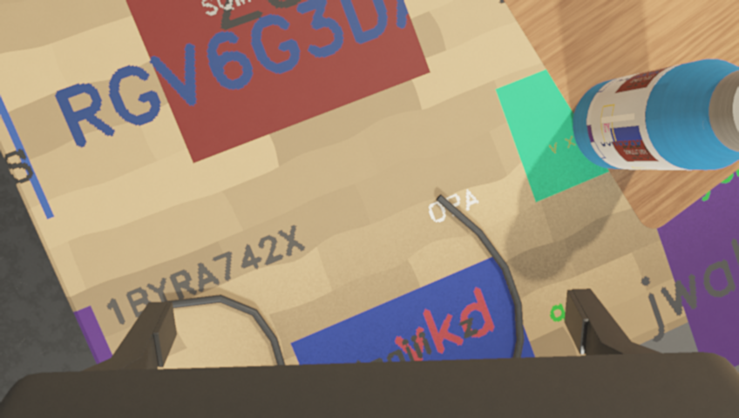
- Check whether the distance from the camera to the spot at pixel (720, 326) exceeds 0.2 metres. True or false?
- True.
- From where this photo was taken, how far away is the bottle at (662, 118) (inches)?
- Approximately 11.1 inches.
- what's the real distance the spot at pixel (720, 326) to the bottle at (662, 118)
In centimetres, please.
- The distance is about 15.1 centimetres.
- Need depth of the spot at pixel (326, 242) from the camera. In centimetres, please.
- It's roughly 33.8 centimetres from the lens.
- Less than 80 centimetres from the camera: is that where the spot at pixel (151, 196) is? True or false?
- True.
